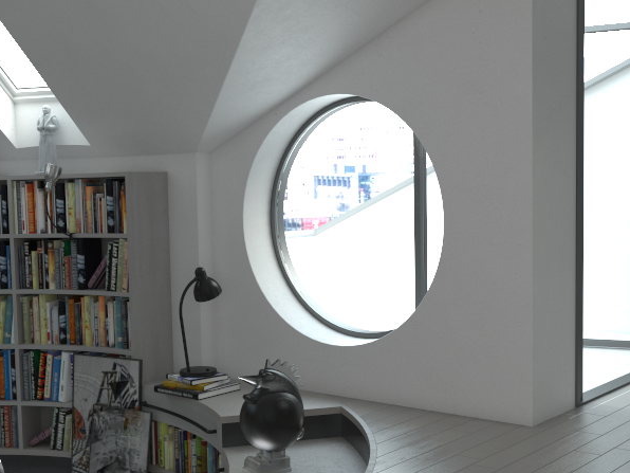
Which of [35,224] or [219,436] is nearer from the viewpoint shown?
[219,436]

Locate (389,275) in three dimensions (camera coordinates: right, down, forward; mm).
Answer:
(2007, 1061, 25399)

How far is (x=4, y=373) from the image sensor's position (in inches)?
251

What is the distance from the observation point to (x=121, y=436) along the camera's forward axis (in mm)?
5909

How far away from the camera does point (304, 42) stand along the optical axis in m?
4.97

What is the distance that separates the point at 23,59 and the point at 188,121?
49.3 feet

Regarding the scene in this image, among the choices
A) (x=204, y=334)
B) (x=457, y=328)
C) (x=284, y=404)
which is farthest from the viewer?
(x=204, y=334)

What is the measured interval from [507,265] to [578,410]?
959 millimetres

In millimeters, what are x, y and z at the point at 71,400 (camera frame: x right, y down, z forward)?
(-1675, 1126, 6347)

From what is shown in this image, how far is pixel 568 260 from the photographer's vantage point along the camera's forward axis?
5.06 meters

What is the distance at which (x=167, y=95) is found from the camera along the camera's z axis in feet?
17.9

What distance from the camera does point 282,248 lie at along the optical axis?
2302 centimetres

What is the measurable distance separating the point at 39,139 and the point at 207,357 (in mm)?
1864

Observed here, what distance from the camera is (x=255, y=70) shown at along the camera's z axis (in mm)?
5088

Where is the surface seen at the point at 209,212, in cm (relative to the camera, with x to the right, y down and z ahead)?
(-69, -16, 611)

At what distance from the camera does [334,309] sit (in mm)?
25760

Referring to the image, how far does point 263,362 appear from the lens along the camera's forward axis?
5903 millimetres

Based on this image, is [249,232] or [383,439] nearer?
[383,439]

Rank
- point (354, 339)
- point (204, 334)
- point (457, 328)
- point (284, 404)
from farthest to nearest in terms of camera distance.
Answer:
point (204, 334) → point (354, 339) → point (457, 328) → point (284, 404)

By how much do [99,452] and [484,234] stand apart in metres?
2.88

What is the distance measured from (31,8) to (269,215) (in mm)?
1972

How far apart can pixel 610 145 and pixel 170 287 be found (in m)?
23.9

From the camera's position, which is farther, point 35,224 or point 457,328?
point 35,224
